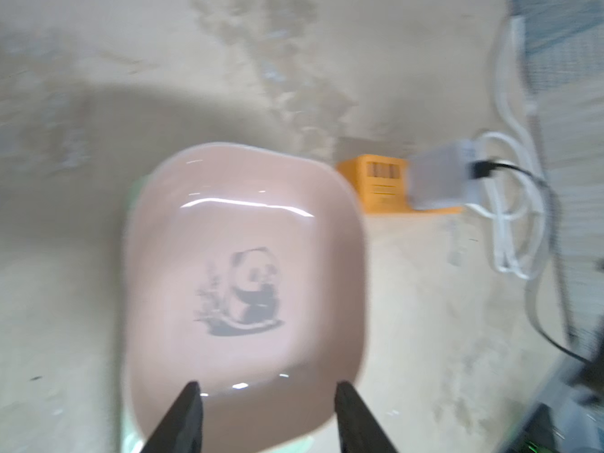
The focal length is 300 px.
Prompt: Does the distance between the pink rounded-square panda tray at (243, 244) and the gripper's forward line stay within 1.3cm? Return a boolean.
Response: false

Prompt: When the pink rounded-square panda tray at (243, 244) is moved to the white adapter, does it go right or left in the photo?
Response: right

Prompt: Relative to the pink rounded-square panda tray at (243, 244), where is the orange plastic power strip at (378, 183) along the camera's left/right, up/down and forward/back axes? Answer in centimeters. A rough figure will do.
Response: right by 11; up by 5; forward by 6

